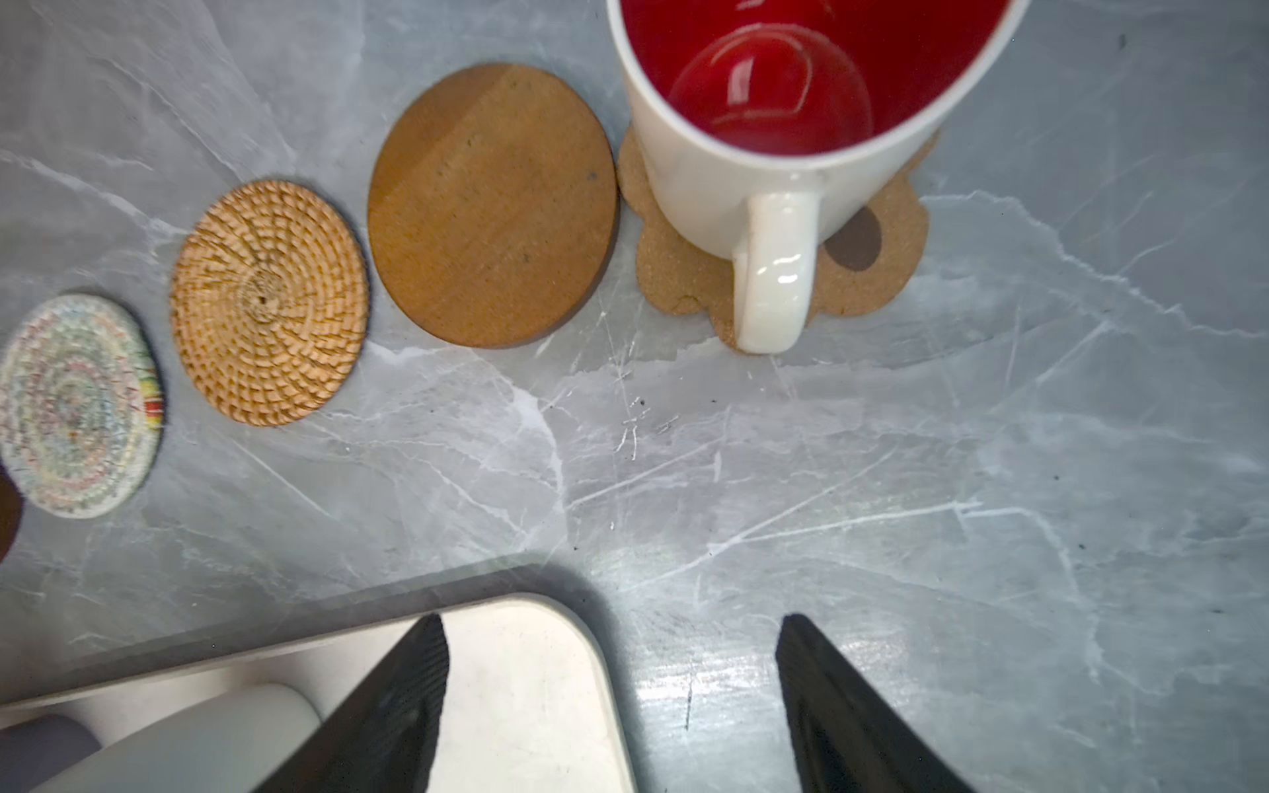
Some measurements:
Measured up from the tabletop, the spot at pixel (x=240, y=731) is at 34 mm.
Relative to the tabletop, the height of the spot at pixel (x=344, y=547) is 0 mm.
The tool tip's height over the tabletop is 90 mm.
